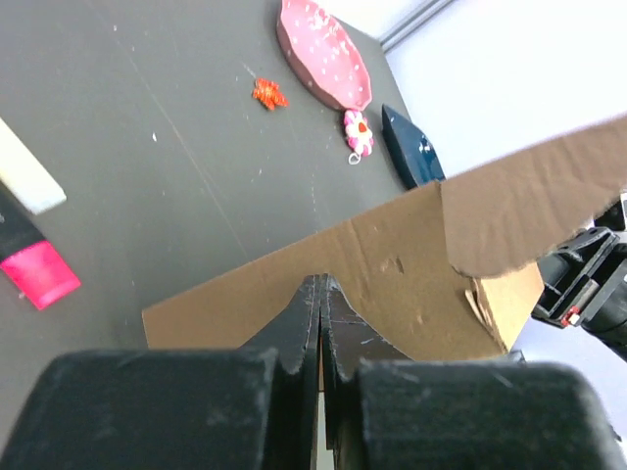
Question: Give an estimate of the distance between the surface at column 199, row 162 and the surface at column 109, row 154. (in cm) Number only.
Answer: 7.9

Question: Which one is farther, camera-wise: the surface at column 237, row 100 or the surface at column 199, row 162?
Answer: surface at column 237, row 100

Question: Compare the depth of the surface at column 109, row 154 and the surface at column 548, row 336; which is closer to the camera?
Answer: surface at column 109, row 154

Question: Tell me the distance from the viewpoint to the surface at column 469, row 328. (in cm) Number only.
Answer: 12.9

Question: How far away does the surface at column 249, row 113 sit from the point where this was shot? (in cm) Number only.
Answer: 42.2

